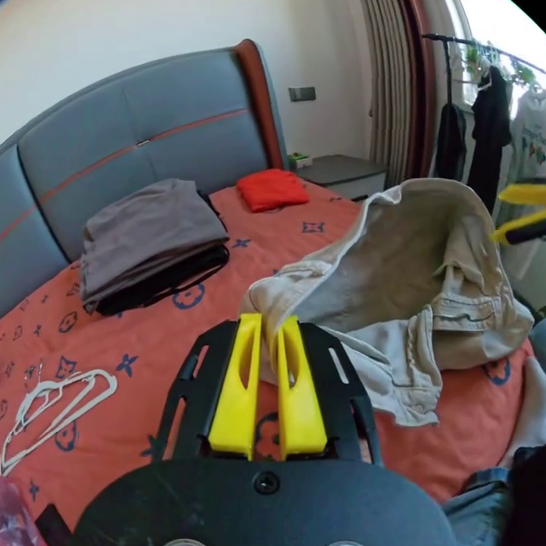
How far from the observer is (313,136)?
1.433 meters

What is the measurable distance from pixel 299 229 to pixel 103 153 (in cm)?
88.4

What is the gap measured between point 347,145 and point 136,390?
6.370 ft

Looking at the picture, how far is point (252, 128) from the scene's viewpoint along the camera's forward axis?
3.289ft

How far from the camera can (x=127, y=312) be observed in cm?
49.5

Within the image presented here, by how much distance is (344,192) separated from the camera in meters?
1.162

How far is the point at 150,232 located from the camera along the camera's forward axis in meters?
0.526

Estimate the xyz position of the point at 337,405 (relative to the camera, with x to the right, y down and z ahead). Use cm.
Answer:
(2.3, 4.5, 6.6)

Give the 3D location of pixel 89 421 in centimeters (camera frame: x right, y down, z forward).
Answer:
(-36.9, 27.9, 27.5)

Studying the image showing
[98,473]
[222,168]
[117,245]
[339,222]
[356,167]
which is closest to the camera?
[98,473]

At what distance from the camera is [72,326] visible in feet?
1.582

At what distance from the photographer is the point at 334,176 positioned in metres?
1.166

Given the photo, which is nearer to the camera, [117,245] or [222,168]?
[117,245]

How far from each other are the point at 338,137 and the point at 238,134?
0.911m

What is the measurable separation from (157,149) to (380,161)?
160.0 centimetres

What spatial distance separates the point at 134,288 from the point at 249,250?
328 mm

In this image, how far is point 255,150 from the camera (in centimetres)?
105.8

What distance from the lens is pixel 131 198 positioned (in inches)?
24.88

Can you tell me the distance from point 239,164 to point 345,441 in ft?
3.858

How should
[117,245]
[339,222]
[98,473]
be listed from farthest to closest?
[339,222] > [117,245] > [98,473]

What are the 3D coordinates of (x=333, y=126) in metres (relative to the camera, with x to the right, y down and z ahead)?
(0.452, -1.098, 1.445)

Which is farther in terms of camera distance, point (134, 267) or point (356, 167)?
point (356, 167)
